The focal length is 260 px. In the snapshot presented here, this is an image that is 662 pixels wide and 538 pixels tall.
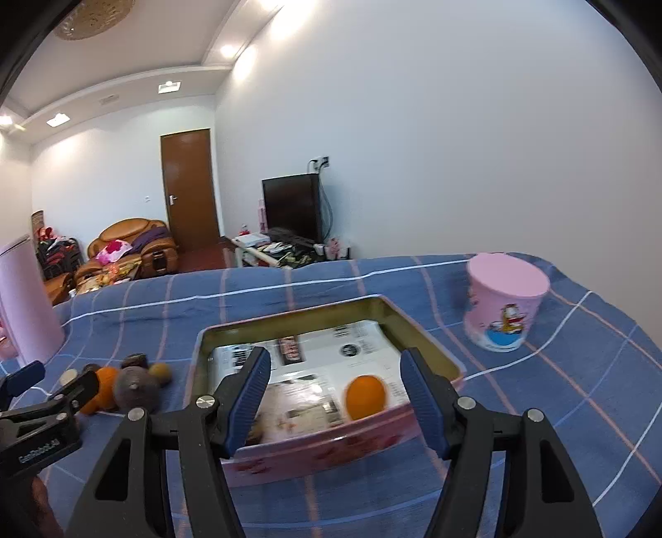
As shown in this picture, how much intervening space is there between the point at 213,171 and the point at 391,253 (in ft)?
12.38

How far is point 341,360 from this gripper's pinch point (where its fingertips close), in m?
0.13

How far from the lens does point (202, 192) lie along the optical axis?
12.040ft

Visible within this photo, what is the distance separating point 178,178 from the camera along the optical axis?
3320 mm

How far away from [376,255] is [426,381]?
134.3 centimetres

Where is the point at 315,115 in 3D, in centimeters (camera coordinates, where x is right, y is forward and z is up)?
(-12.2, 144.8, 115.5)

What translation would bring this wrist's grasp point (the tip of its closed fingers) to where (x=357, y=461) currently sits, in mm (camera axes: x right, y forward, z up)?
(16, 19, -89)

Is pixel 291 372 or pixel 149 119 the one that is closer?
pixel 291 372

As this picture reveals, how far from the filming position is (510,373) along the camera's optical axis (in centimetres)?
20.4

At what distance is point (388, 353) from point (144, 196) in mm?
4385

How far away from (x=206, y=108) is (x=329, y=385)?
15.823ft

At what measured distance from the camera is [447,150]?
882mm

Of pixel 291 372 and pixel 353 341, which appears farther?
pixel 353 341

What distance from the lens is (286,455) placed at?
12.4cm

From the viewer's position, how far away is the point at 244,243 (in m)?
2.05

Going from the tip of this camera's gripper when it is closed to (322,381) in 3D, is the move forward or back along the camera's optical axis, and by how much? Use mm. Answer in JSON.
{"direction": "forward", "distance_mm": 98}

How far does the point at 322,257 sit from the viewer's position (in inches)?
57.76

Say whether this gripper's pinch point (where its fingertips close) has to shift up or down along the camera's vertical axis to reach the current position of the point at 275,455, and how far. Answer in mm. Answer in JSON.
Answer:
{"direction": "down", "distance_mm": 63}

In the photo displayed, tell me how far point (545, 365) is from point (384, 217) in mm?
1171

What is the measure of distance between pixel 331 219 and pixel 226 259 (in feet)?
7.16

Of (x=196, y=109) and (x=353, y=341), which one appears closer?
(x=353, y=341)

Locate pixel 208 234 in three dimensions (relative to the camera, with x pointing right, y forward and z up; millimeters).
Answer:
(-2157, 3948, 881)

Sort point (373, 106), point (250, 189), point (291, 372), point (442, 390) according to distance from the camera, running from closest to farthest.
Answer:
point (442, 390) → point (291, 372) → point (373, 106) → point (250, 189)

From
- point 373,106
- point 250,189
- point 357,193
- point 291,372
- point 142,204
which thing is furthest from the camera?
point 142,204

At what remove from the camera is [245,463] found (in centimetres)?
11.7

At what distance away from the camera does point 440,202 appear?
39.31 inches

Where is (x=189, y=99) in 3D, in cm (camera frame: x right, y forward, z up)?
(-244.9, 292.1, 315.3)
